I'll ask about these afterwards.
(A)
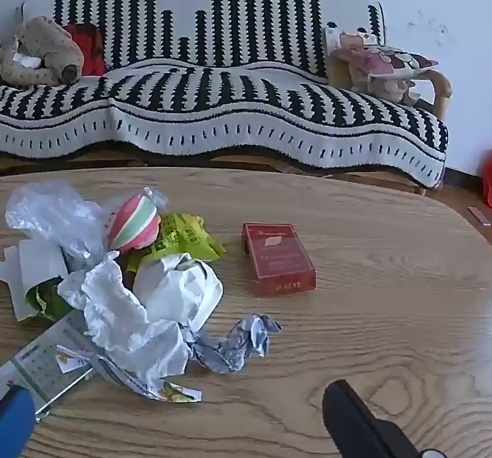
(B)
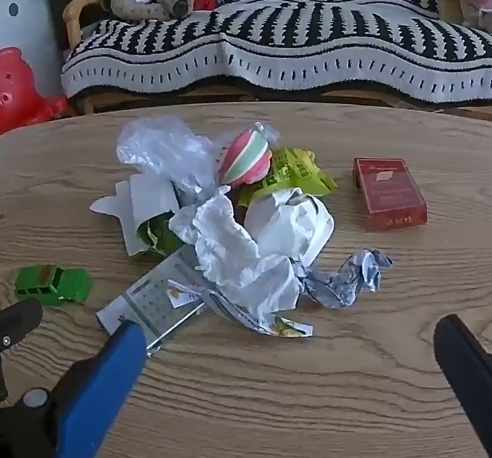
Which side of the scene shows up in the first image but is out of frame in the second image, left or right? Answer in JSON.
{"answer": "right"}
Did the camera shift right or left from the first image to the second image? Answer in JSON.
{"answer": "left"}
